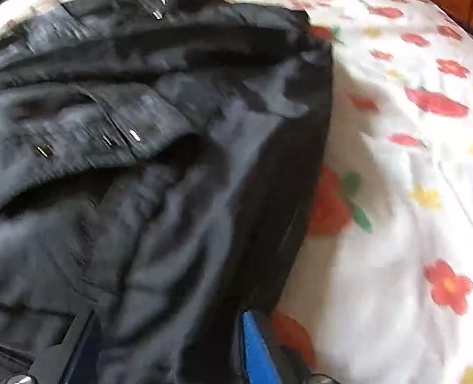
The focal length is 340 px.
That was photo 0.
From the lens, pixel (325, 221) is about 18.4 centimeters away.
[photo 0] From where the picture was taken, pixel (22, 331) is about 11.9 centimeters away.
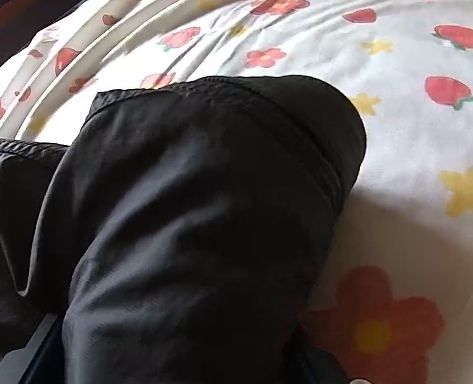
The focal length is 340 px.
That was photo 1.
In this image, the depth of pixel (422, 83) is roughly 18.9 centimeters.
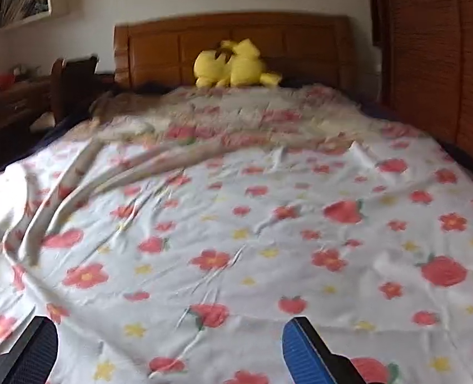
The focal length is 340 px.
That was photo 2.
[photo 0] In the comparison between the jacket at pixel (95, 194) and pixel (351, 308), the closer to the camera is pixel (351, 308).
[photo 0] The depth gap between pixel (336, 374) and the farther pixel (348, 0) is 52.4 centimeters.
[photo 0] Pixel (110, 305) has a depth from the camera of 12.9 centimeters.
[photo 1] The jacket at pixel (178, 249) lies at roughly 8.3 centimeters from the camera.
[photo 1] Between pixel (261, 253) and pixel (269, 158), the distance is 2.6 centimeters.
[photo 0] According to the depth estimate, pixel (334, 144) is 25.0 centimeters from the camera.
